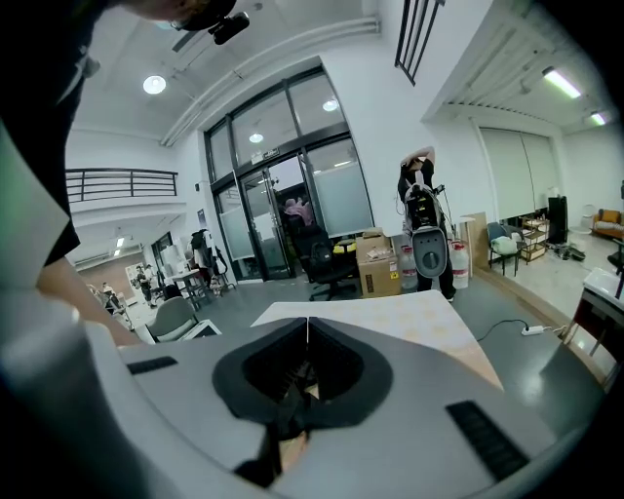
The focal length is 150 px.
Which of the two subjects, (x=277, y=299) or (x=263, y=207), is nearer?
(x=277, y=299)

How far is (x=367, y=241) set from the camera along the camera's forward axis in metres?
1.954

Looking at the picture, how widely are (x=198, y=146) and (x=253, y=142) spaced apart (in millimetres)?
1727

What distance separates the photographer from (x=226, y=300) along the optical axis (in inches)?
107.83

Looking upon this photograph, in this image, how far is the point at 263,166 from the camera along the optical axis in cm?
271.2

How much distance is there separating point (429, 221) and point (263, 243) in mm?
2995

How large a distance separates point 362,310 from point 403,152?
2367mm

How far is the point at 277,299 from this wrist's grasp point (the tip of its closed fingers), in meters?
2.446

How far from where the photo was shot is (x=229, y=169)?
9.972 ft

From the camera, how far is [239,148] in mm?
2848

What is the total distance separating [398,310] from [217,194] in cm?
431.2

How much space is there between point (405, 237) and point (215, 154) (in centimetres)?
460.3

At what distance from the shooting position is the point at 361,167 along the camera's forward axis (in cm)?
216.6

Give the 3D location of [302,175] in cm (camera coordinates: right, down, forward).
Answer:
(-15.7, -134.2, 255.9)

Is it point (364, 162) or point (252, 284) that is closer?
point (364, 162)

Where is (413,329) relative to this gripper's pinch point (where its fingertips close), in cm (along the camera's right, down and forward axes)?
(27.0, 15.6, 19.6)

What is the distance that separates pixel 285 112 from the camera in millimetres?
2343

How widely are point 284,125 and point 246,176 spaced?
1.354 meters

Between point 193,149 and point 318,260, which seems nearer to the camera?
point 318,260

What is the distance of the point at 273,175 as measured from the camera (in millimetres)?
2772

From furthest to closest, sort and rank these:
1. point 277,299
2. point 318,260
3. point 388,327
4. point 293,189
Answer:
point 293,189
point 277,299
point 318,260
point 388,327

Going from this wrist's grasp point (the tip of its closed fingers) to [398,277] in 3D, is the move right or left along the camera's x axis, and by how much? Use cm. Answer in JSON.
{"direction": "right", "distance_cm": 100.8}

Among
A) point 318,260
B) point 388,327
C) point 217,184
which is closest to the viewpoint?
point 388,327

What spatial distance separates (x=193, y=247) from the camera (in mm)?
2972

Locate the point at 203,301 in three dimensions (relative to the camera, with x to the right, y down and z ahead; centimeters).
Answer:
(-254.9, 126.4, 290.8)

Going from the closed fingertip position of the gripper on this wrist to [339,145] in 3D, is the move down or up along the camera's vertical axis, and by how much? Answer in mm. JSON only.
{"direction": "up", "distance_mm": 1864}

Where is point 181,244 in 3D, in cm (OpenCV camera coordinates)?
(-366.3, -11.7, 337.5)
